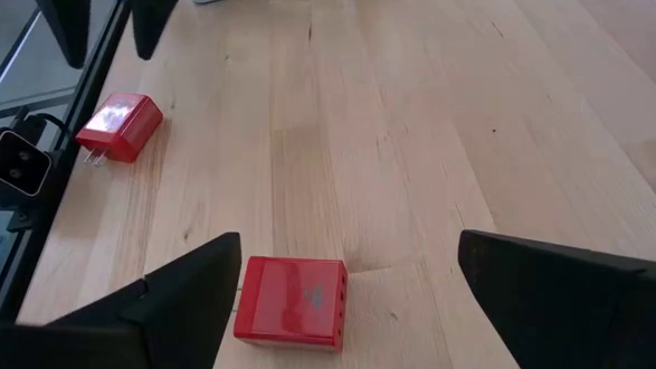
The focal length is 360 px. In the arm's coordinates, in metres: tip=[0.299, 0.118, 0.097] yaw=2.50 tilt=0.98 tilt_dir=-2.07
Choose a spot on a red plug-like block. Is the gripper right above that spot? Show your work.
Red plug-like block: pixel (293, 297)
Going straight down, the gripper lands at: (384, 333)
Error right in the picture ≈ -0.044 m
Error up in the picture ≈ 0.014 m
Picture right, in the arm's axes = (cos(yaw), sin(yaw)) = (cos(2.50), sin(2.50)) = (-0.801, 0.598)
Picture up, in the arm's axes = (-sin(yaw), cos(yaw)) = (-0.598, -0.801)
Move = error right × picture right + error up × picture up = -0.044 × (-0.801, 0.598) + 0.014 × (-0.598, -0.801) = (0.027, -0.038) m
New position = tip + move = (0.299, 0.118) + (0.027, -0.038) = (0.326, 0.080) m
Length of the move = √(0.027² + (-0.038)²) = 0.047 m
Lined up (within 0.02 m)? 0.047 ≥ 0.02, so no
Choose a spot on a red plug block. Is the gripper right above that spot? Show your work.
Red plug block: pixel (114, 135)
Going straight down, the gripper lands at: (384, 333)
Error right in the picture ≈ -0.201 m
Error up in the picture ≈ 0.156 m
Picture right, in the arm's axes = (cos(yaw), sin(yaw)) = (cos(2.50), sin(2.50)) = (-0.801, 0.598)
Picture up, in the arm's axes = (-sin(yaw), cos(yaw)) = (-0.598, -0.801)
Move = error right × picture right + error up × picture up = -0.201 × (-0.801, 0.598) + 0.156 × (-0.598, -0.801) = (0.068, -0.245) m
New position = tip + move = (0.299, 0.118) + (0.068, -0.245) = (0.367, -0.127) m
Length of the move = √(0.068² + (-0.245)²) = 0.254 m
Lined up (within 0.02 m)? 0.254 ≥ 0.02, so no
